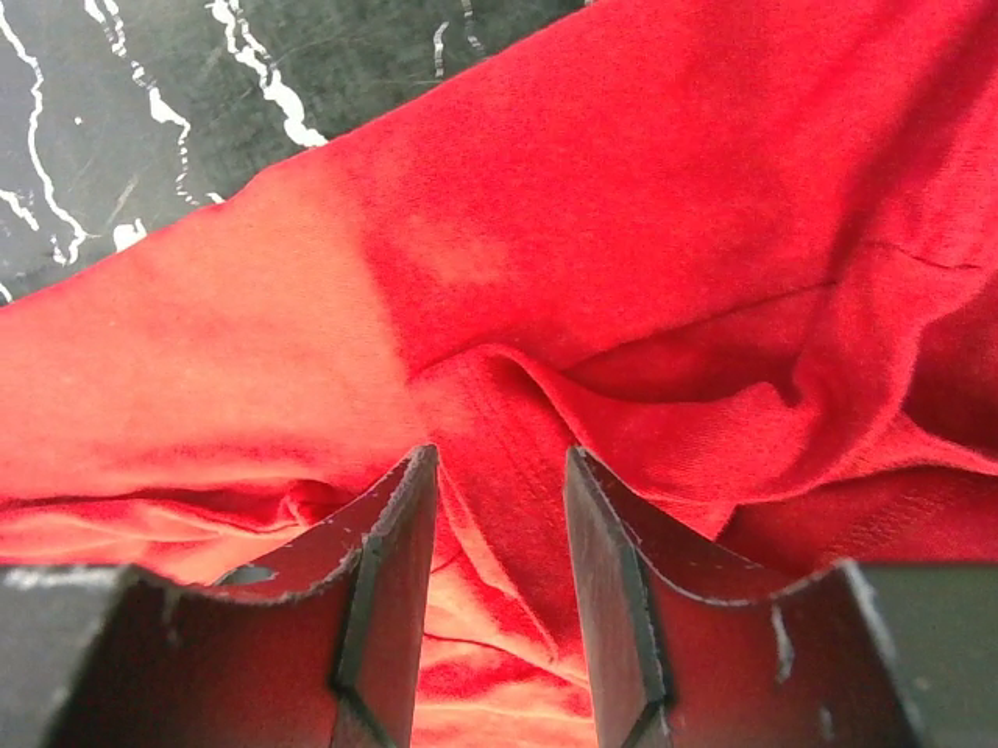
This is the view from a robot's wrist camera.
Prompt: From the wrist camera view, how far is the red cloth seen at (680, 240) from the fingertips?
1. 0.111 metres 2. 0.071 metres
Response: 2

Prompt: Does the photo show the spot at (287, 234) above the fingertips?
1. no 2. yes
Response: 2

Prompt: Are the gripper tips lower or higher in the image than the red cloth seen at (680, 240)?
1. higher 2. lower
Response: 2

